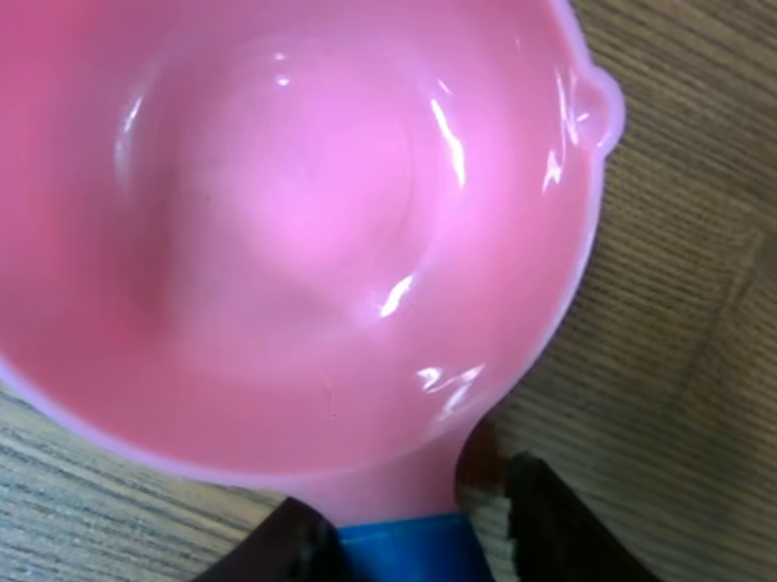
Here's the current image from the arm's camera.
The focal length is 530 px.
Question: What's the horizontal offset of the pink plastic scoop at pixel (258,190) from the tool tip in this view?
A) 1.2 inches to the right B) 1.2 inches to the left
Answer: B) 1.2 inches to the left

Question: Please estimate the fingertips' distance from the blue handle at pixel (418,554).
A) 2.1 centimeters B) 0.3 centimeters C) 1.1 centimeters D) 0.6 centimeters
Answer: A) 2.1 centimeters

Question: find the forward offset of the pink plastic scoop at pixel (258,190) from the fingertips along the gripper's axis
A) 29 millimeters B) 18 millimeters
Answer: B) 18 millimeters

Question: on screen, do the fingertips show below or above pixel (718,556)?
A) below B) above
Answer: B) above

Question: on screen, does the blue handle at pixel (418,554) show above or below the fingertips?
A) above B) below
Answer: B) below

